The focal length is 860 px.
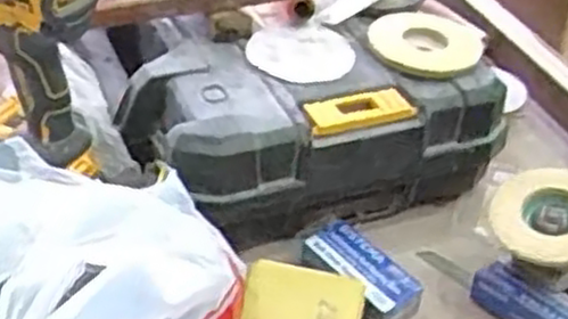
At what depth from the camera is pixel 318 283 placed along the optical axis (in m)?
0.657

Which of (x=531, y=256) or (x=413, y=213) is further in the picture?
(x=413, y=213)

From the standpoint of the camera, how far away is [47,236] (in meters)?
0.555

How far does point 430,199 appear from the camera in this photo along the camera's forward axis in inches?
32.09

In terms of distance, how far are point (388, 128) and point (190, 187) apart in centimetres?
17.2

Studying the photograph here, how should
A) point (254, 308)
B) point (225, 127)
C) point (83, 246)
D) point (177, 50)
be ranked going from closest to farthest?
1. point (83, 246)
2. point (254, 308)
3. point (225, 127)
4. point (177, 50)

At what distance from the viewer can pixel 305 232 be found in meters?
0.747

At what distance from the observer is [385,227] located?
2.613 ft

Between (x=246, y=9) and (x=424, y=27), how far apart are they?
6.57 inches

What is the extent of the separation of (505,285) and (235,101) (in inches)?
10.42

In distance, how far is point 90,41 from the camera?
33.01 inches

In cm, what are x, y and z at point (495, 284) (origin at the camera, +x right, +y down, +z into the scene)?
(17.0, 10.0, 69.6)

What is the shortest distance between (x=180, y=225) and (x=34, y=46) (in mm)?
185

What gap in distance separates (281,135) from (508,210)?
0.190 meters

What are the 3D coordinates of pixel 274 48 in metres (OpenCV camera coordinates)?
(-0.008, -0.099, 0.768)

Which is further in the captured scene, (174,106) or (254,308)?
(174,106)

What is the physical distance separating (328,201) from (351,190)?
0.024 m

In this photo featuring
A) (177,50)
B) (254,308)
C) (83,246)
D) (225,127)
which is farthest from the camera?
(177,50)

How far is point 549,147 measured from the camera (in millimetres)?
921

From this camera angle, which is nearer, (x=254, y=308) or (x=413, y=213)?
(x=254, y=308)

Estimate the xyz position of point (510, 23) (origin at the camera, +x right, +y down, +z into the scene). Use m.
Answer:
(0.285, -0.171, 1.077)

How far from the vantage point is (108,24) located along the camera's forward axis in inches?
32.22

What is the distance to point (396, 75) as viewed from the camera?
75.2 centimetres
